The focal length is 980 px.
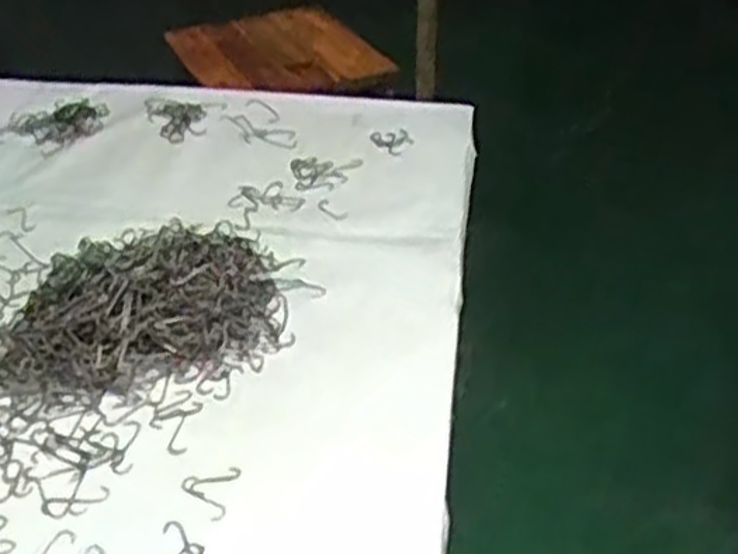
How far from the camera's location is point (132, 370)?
2.182ft

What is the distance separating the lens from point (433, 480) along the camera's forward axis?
0.60 metres

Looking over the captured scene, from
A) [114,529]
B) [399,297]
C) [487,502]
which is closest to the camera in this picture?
[114,529]

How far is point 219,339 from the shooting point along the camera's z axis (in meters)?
0.67

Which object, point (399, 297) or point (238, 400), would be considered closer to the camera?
point (238, 400)

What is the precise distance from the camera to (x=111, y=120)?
3.034 feet

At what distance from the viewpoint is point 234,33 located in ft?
4.46

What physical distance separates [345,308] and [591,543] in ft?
2.96

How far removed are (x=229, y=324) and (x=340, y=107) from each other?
0.31 metres

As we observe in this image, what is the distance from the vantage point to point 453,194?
0.83m

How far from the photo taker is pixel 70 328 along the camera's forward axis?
65.7 centimetres

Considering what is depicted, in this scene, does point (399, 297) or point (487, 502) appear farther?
point (487, 502)

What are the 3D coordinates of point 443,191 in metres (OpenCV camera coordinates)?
(0.062, -0.071, 0.824)

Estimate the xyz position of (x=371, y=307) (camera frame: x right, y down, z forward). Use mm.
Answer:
(2, 22, 717)

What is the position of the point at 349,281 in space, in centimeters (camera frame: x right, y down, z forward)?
(-1.5, 0.4, 73.9)

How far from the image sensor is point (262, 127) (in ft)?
2.99

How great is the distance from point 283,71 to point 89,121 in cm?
39.6

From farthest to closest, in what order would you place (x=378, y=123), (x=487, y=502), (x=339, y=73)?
1. (x=487, y=502)
2. (x=339, y=73)
3. (x=378, y=123)

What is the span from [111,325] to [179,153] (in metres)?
0.26

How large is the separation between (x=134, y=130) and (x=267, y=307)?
0.947ft

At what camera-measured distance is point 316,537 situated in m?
0.58

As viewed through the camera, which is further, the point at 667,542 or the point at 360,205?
the point at 667,542

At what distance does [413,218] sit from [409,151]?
0.11 meters
